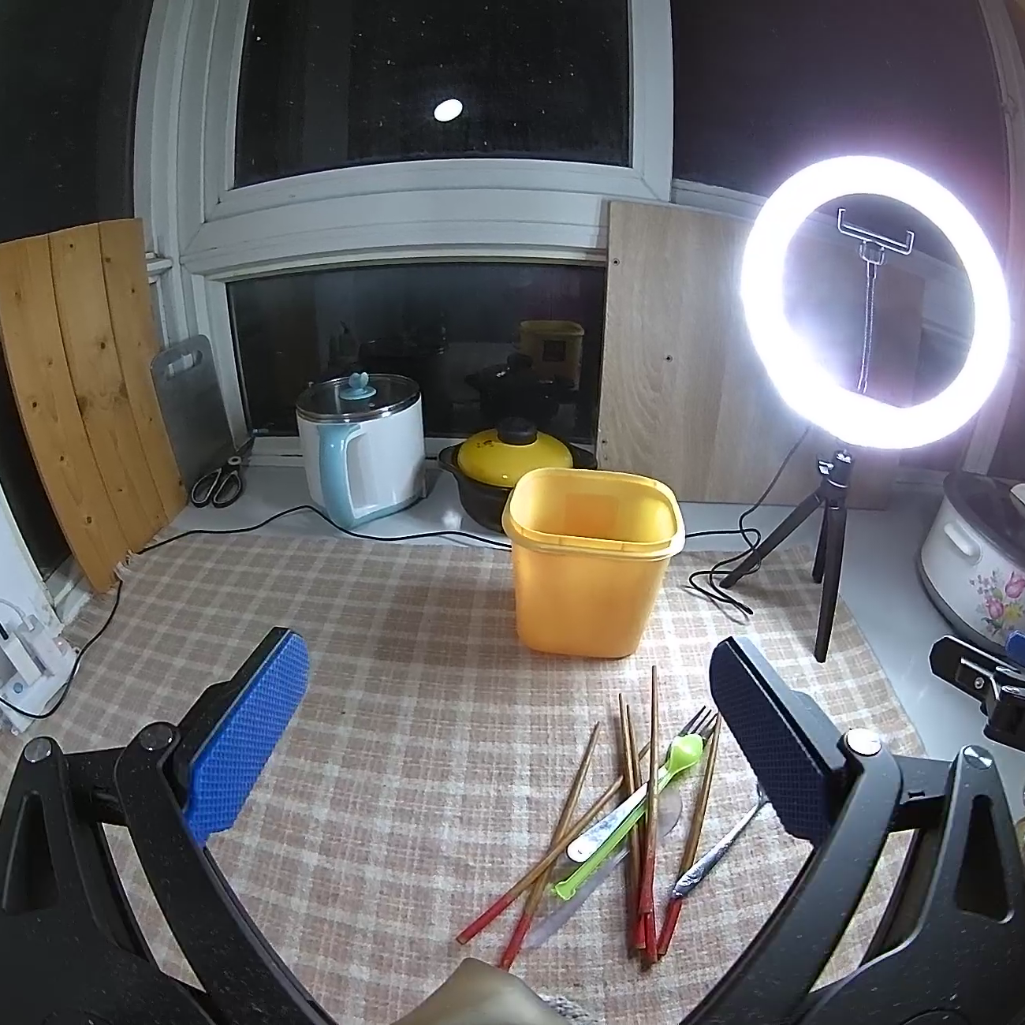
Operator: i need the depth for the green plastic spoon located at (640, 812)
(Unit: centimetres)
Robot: 28.3 centimetres or so.
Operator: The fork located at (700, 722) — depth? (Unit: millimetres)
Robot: 359 millimetres, roughly.
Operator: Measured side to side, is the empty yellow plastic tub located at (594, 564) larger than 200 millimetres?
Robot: No.
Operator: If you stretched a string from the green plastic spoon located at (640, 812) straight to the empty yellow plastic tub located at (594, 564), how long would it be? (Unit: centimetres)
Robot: Best guess: 19.2 centimetres.
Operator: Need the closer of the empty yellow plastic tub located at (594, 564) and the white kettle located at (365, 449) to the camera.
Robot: The empty yellow plastic tub is closer.
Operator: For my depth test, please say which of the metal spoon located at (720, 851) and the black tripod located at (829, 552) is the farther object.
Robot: The black tripod is farther.
